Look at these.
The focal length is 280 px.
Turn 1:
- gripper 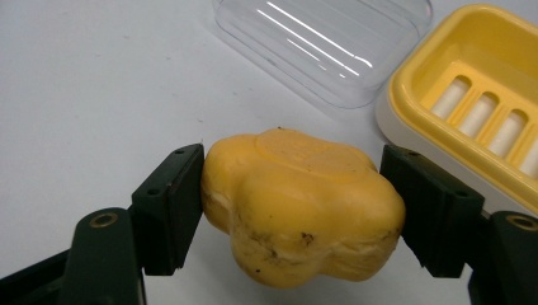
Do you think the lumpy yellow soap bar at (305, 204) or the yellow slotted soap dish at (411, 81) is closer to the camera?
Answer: lumpy yellow soap bar
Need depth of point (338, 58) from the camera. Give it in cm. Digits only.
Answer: 18.2
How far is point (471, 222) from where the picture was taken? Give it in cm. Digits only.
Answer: 6.6
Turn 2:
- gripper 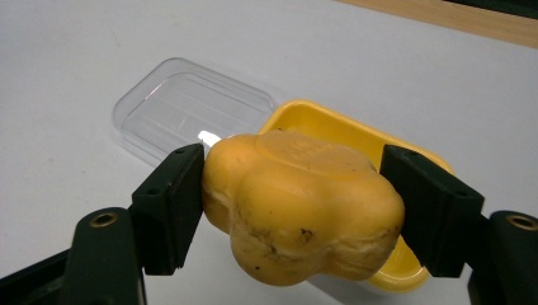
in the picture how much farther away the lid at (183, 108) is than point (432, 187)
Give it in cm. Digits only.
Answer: 18.9
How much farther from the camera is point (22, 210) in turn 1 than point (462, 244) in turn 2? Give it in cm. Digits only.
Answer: 7.6
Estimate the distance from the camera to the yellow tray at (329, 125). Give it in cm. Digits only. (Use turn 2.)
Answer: 20.6
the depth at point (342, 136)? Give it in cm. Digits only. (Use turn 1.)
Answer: 16.0
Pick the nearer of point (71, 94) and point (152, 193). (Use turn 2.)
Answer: point (152, 193)
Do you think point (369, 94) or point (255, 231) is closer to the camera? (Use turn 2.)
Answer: point (255, 231)
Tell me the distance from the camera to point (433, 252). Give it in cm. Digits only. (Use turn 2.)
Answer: 7.1
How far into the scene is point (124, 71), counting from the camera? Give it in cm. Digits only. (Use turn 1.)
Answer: 17.8
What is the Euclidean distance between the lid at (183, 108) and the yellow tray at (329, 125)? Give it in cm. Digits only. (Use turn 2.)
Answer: 13.9
